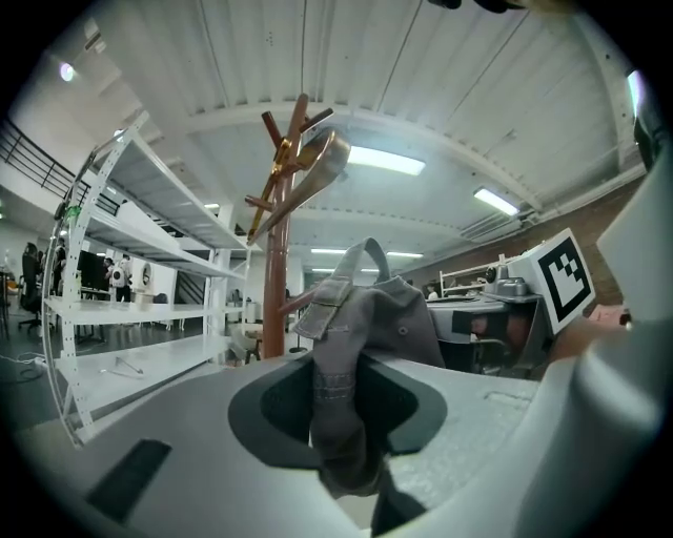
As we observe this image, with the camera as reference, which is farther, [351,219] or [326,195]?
[351,219]

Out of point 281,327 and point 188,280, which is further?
point 188,280

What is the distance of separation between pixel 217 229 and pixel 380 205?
265.8 centimetres

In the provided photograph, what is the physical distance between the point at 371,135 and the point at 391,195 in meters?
1.260

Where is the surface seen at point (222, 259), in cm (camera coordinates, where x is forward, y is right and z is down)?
(209.4, -171.7, -16.1)

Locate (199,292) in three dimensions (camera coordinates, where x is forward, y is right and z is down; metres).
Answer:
(4.094, -4.344, 0.731)

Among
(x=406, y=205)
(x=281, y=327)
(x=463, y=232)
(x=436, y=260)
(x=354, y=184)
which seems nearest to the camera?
(x=281, y=327)

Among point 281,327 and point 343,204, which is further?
point 343,204

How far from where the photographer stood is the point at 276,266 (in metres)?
0.233

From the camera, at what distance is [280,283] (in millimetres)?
233

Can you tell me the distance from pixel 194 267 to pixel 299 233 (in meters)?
3.049

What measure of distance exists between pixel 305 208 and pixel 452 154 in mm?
2567

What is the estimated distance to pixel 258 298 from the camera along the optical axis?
17.708 feet

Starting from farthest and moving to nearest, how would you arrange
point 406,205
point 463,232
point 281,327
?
point 463,232 > point 406,205 > point 281,327

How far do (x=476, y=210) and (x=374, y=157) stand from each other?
282.4 centimetres

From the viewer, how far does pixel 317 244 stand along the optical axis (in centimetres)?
484.2

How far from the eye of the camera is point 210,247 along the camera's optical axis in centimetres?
196.9

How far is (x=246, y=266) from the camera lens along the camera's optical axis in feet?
6.892

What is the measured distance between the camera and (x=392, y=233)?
4008 millimetres

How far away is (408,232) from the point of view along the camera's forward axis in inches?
152.91

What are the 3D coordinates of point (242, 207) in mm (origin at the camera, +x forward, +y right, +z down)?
(2723, -1833, -1217)

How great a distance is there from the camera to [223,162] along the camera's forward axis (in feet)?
5.512

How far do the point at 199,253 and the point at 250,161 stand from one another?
3.726 metres
